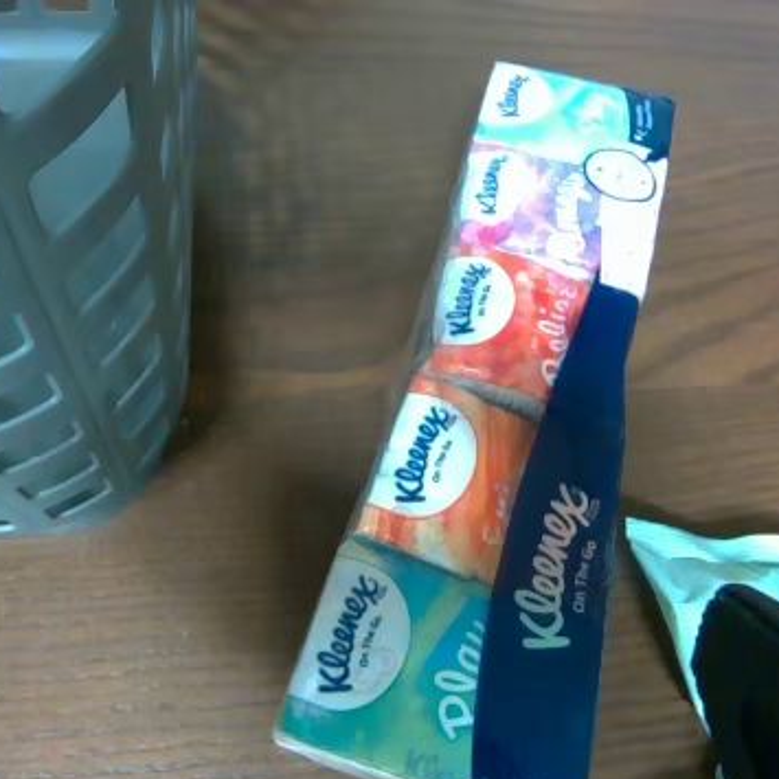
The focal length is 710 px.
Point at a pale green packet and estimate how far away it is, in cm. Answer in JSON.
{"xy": [380, 694], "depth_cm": 16.9}
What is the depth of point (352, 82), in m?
0.360
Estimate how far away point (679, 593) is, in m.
0.205
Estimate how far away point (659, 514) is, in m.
0.253
